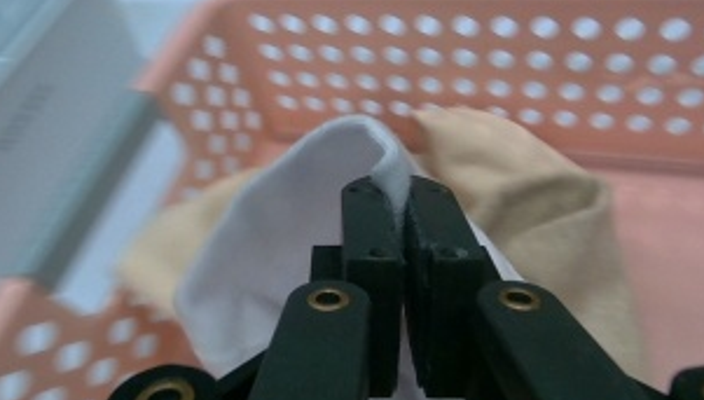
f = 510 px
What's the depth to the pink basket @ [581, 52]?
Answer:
approximately 0.20 metres
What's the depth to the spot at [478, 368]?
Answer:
approximately 0.08 metres
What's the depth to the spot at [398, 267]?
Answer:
approximately 0.08 metres
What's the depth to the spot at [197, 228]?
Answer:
approximately 0.19 metres
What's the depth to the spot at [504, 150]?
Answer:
approximately 0.21 metres
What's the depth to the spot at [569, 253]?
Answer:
approximately 0.17 metres
